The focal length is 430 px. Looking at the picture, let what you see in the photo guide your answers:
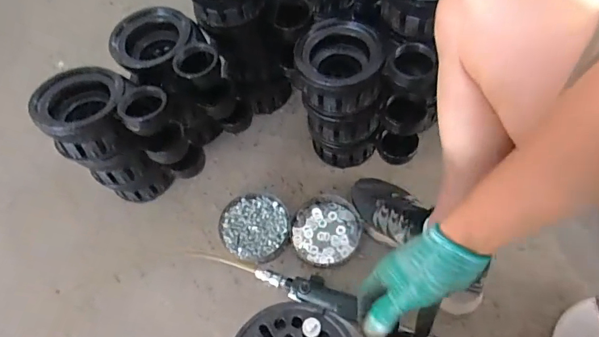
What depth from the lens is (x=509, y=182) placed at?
0.386 m

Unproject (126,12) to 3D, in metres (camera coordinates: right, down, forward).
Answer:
(-0.491, -0.443, 1.193)

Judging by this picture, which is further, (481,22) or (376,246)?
(376,246)

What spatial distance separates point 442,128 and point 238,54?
438mm

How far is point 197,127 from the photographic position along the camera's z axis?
851 millimetres

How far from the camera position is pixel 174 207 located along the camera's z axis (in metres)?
0.880

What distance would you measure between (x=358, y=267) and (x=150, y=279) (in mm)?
384

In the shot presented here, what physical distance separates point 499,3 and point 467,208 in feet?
0.707

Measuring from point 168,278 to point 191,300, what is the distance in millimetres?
60

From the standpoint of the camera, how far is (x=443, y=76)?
0.502 metres

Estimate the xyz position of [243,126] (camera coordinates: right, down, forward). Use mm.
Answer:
(-114, -86, 863)

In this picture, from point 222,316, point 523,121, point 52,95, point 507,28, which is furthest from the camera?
point 222,316

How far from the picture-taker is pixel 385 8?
0.729 m

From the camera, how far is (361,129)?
770 millimetres

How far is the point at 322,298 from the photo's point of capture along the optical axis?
72.8cm

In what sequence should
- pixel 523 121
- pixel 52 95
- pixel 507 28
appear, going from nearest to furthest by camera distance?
pixel 507 28 < pixel 523 121 < pixel 52 95

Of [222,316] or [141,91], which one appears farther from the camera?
[222,316]

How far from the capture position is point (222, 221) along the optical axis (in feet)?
2.678

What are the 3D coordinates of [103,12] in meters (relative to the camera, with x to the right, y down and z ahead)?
(-0.549, -0.437, 1.177)

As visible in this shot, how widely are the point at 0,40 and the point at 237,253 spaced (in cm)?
84.1

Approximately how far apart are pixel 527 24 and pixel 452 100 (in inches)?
4.45

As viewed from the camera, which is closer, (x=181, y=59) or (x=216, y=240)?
(x=181, y=59)

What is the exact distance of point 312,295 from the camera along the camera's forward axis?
2.394 feet
